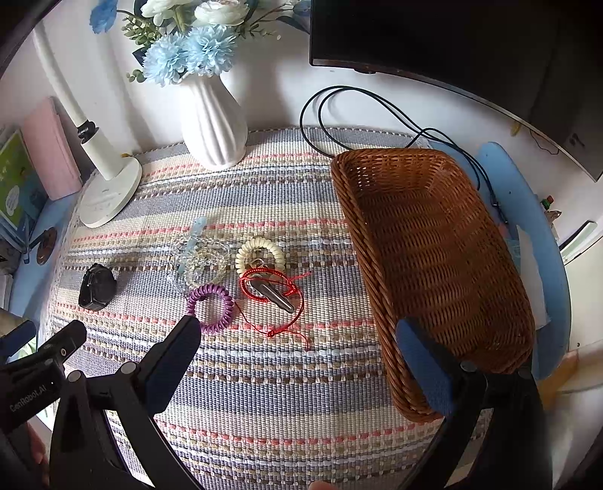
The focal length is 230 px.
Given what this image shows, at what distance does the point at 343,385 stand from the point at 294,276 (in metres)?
0.129

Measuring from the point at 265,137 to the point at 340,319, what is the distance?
1.005 feet

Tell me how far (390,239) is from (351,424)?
0.692ft

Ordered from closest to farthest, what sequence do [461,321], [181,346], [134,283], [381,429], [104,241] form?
[181,346], [381,429], [461,321], [134,283], [104,241]

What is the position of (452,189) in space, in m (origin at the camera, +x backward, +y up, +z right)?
(-0.266, 0.087, 0.212)

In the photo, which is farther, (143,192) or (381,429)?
(143,192)

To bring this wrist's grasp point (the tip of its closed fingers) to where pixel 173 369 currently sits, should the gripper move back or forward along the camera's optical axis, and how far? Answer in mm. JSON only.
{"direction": "back", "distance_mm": 55}

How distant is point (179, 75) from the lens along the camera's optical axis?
16.4cm

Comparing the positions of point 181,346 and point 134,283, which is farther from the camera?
point 134,283

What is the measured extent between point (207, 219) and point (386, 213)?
231 mm

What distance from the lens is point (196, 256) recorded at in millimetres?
264

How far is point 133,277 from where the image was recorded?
25.1cm

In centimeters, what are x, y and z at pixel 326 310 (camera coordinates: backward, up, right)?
(-23.8, -6.2, 2.7)

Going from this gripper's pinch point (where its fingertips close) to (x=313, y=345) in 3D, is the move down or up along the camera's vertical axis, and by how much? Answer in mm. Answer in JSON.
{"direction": "down", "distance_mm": 60}

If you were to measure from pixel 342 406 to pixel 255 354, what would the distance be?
105mm

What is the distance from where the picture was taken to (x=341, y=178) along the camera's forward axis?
234 millimetres

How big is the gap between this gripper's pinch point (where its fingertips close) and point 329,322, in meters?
0.113

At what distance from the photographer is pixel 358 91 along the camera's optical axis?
12.16 inches

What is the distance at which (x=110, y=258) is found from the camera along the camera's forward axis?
0.261 meters

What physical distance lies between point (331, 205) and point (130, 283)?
11.44 inches

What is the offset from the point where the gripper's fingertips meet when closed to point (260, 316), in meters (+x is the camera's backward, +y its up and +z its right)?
(-0.106, -0.032, -0.044)

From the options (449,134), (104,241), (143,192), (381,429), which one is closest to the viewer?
(381,429)

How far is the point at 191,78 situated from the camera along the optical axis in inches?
7.05

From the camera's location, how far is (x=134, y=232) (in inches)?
11.04

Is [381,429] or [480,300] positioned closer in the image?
[381,429]

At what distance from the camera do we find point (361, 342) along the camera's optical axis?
222 millimetres

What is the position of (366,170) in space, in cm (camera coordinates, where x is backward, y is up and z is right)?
(-26.9, 10.0, 8.2)
